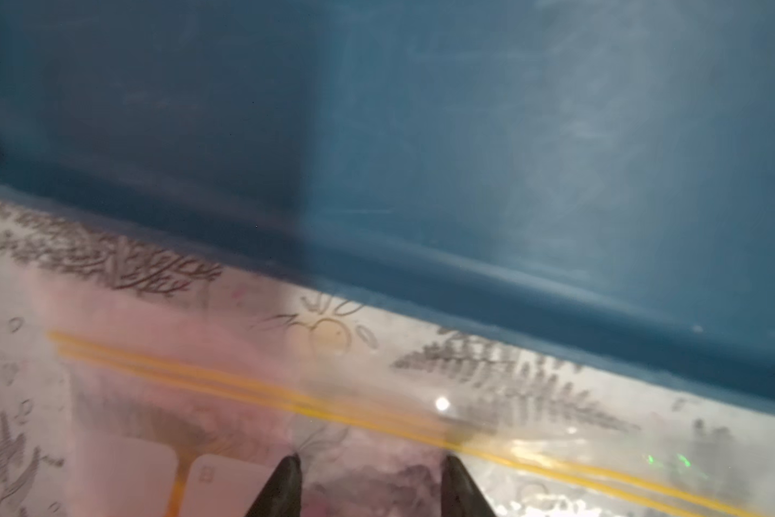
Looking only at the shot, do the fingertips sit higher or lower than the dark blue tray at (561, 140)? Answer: The fingertips are lower in the shot.
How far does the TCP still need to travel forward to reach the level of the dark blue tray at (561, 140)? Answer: Close to 0.9 centimeters.
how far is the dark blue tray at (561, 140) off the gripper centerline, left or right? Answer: Approximately 3.5 centimeters right.
